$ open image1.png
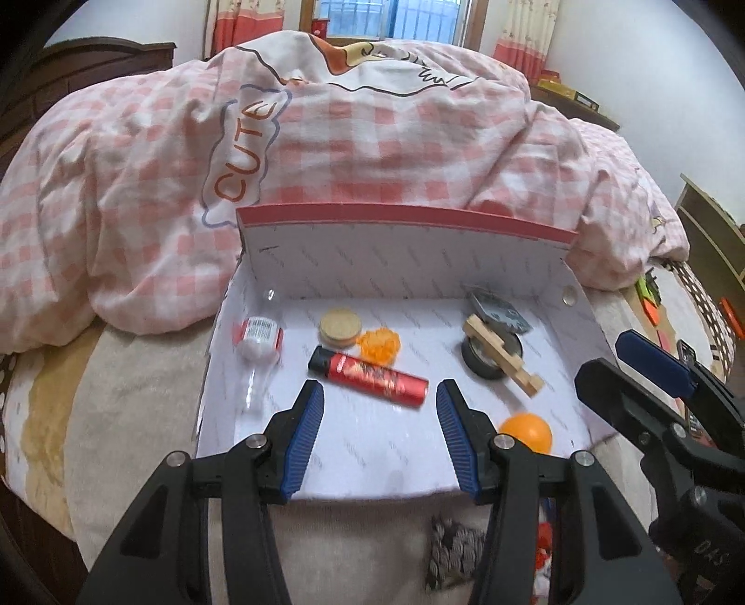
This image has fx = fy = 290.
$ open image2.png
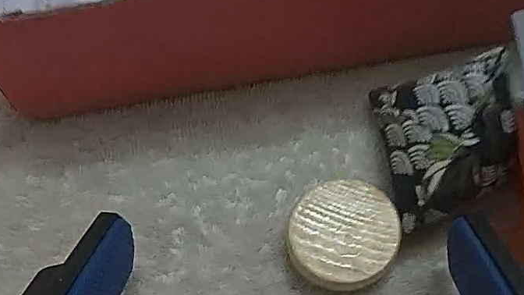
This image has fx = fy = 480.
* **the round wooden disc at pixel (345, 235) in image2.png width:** 1.2 inches
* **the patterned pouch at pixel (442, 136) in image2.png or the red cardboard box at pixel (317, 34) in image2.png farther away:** The red cardboard box
